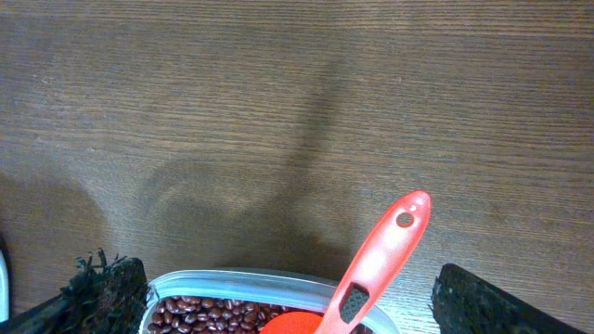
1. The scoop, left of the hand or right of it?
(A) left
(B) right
B
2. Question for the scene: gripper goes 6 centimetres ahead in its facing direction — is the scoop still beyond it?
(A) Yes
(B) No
B
